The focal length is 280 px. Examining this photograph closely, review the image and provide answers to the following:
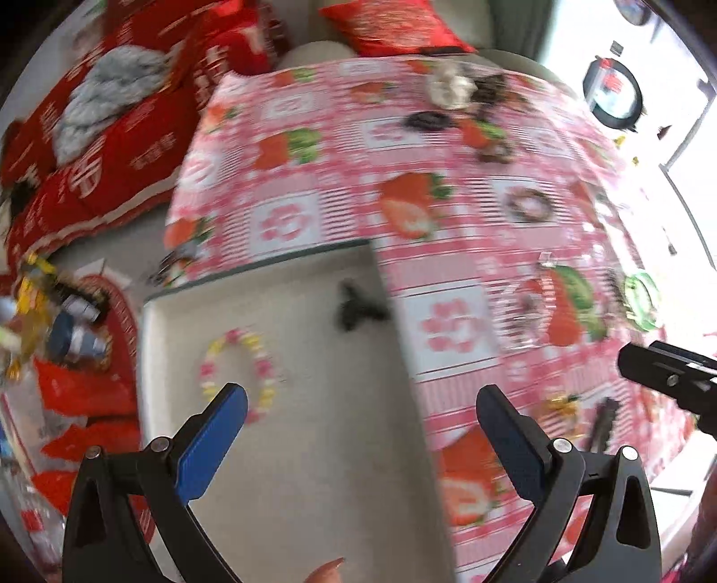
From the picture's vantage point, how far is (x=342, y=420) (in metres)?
0.181

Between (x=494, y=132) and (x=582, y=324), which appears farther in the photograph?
(x=494, y=132)

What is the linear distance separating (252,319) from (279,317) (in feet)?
0.077

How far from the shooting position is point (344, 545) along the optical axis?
0.147 m

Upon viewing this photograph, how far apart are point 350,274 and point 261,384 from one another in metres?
0.108

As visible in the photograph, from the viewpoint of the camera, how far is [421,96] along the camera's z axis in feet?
1.068

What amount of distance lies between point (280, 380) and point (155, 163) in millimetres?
1062

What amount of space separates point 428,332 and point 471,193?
15.7 cm

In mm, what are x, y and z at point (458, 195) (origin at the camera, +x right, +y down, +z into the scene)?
(97, -112, 251)

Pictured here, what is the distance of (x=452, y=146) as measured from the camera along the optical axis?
279 millimetres

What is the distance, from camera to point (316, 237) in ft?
0.783

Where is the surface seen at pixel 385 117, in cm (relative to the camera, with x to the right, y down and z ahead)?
(3.2, -24.8, 30.2)

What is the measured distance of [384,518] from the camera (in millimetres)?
154

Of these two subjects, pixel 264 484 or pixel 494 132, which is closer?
pixel 264 484

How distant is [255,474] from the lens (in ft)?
0.546

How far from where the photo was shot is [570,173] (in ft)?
0.888

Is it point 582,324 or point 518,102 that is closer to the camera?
point 582,324
